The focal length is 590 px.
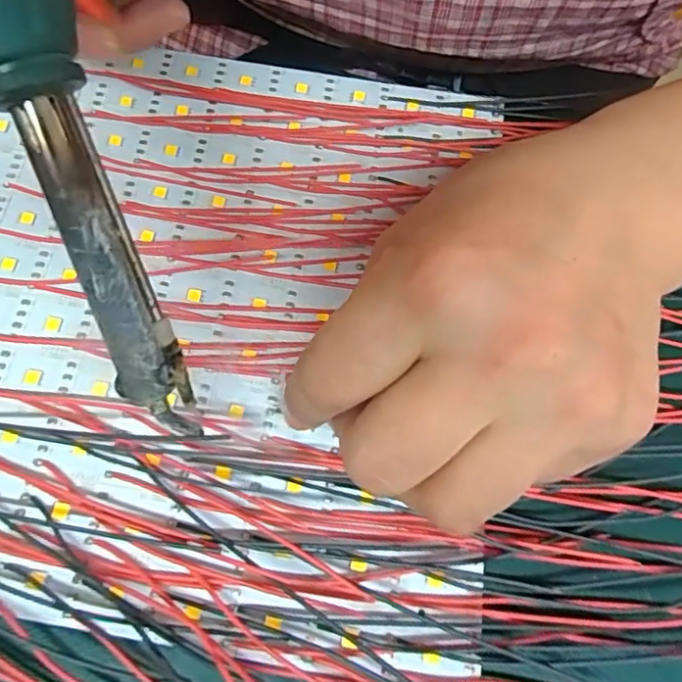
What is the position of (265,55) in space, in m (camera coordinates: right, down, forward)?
(-0.041, -0.156, 0.297)

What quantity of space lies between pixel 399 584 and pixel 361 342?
9.1 centimetres

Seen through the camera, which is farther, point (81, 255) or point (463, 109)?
point (463, 109)

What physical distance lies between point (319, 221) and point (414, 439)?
4.33 inches

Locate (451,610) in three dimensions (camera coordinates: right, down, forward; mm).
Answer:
(33, 79, 197)

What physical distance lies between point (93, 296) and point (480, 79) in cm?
23.2

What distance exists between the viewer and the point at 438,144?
237mm

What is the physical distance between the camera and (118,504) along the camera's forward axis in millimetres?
196

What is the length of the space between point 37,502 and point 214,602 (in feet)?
0.208

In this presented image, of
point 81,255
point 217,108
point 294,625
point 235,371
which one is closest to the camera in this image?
point 81,255

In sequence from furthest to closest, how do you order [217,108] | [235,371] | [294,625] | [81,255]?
1. [217,108]
2. [235,371]
3. [294,625]
4. [81,255]

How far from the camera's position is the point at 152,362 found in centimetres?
15.5

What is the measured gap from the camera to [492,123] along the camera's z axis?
240 mm

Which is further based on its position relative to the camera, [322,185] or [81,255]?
[322,185]

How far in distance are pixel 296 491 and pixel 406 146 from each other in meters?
0.139

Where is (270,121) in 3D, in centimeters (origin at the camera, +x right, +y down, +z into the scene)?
(-2.9, -9.3, 23.4)

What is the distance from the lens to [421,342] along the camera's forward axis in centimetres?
13.9

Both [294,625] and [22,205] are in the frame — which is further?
[22,205]

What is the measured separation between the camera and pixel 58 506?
0.634 ft

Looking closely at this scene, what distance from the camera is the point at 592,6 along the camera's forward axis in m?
0.192

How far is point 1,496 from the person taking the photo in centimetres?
19.3

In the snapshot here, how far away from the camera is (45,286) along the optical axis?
21.2 centimetres

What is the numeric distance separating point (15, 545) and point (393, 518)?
0.117m
